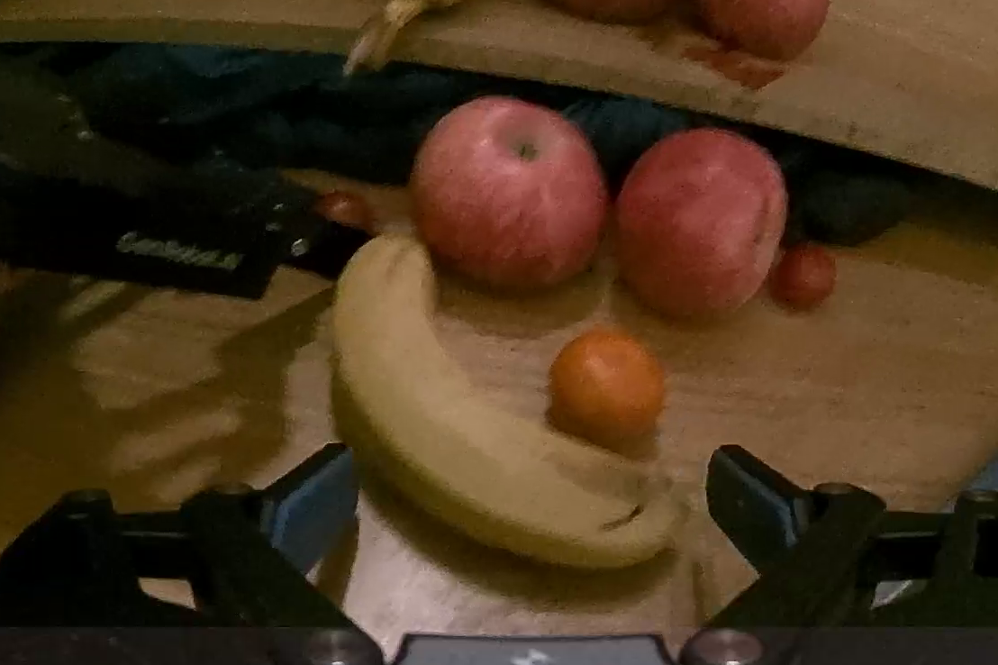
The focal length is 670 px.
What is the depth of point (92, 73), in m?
0.229
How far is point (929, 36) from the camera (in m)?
0.308
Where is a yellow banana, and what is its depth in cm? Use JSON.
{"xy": [472, 435], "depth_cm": 14.9}
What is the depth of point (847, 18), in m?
0.307
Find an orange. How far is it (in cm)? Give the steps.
Position in the image: (607, 386)
Opposite edges: (551, 365), (662, 406)
Size in the image = √((662 − 551)² + (406 − 365)²) = 118 px
Real size ≈ 3.3 cm
Depth = focal length × real size / size in the image = 670 × 3.3 / 118 = 18.7 cm
